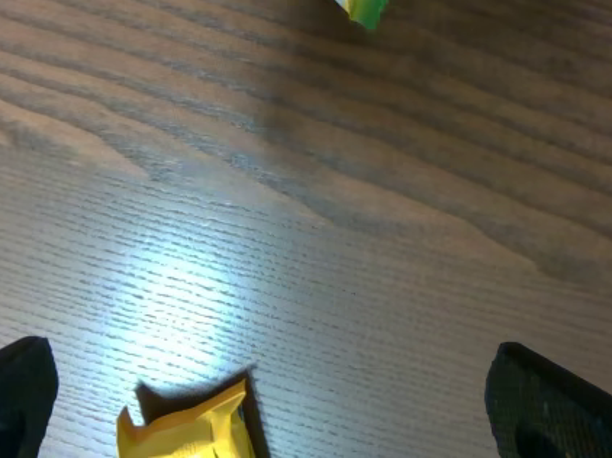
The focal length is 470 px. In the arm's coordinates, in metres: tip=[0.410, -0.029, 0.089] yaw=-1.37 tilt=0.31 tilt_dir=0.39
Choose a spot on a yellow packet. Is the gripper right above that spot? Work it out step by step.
Yellow packet: pixel (200, 431)
Going straight down, the gripper lands at: (280, 243)
Error right in the picture ≈ -0.030 m
Error up in the picture ≈ -0.073 m
Picture right, in the arm's axes = (cos(yaw), sin(yaw)) = (cos(-1.37), sin(-1.37)) = (0.199, -0.980)
Picture up, in the arm's axes = (-sin(yaw), cos(yaw)) = (0.980, 0.199)
Move = error right × picture right + error up × picture up = -0.030 × (0.199, -0.980) + (-0.073) × (0.980, 0.199) = (-0.078, 0.015) m
Goal = tip + move = (0.410, -0.029) + (-0.078, 0.015) = (0.332, -0.014) m
Length of the move = √((-0.078)² + 0.015²) = 0.079 m
Lined up (within 0.02 m)? 0.079 ≥ 0.02, so no
